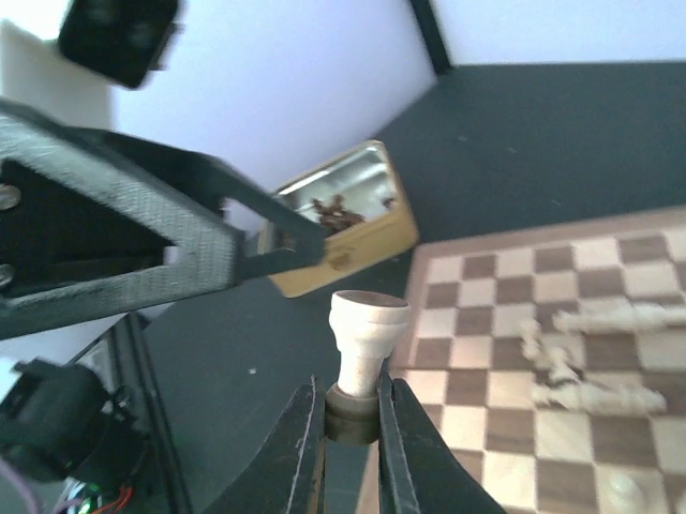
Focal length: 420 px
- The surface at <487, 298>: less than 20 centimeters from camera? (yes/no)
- No.
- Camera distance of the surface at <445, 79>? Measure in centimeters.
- I'd say 75.3 centimeters.
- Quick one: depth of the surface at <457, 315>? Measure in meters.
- Around 0.353 meters.
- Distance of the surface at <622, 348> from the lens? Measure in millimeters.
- About 272 millimeters.
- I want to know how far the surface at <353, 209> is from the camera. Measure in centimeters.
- Roughly 59.0 centimeters from the viewpoint.
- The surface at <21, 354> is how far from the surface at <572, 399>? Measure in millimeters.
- Close to 739 millimeters.
